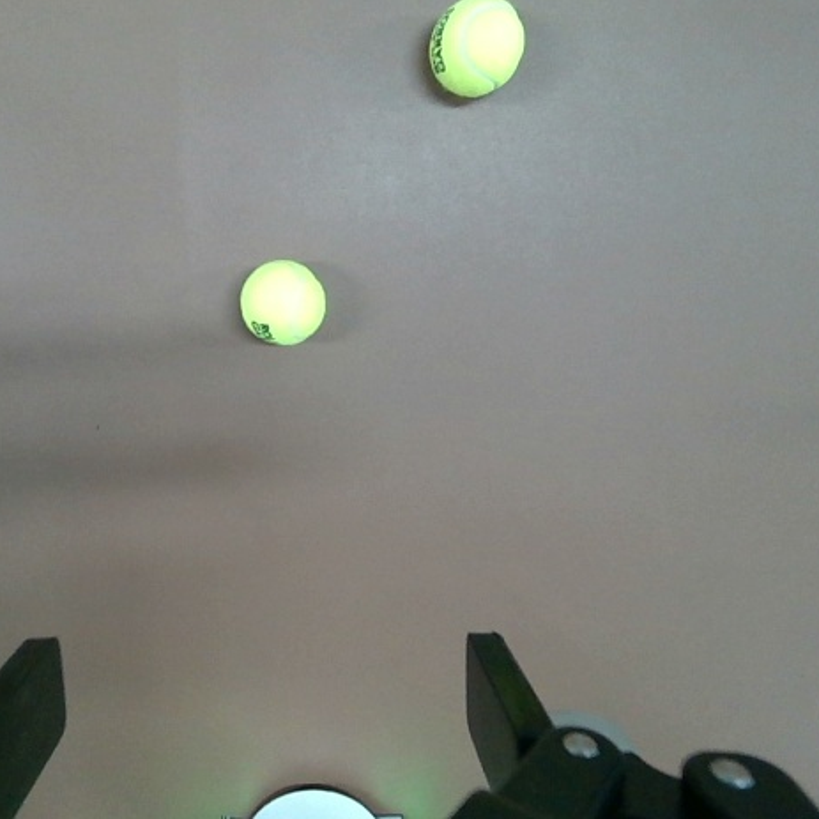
Right now, the yellow-green tennis ball at pixel [283, 296] is fifteen inches from the gripper tips.
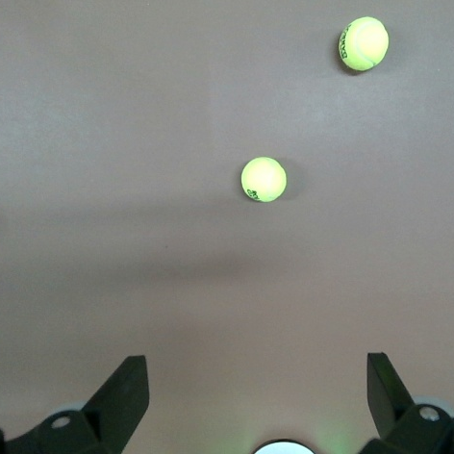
Right now, the yellow-green tennis ball at pixel [264, 175] is sixteen inches from the gripper tips.
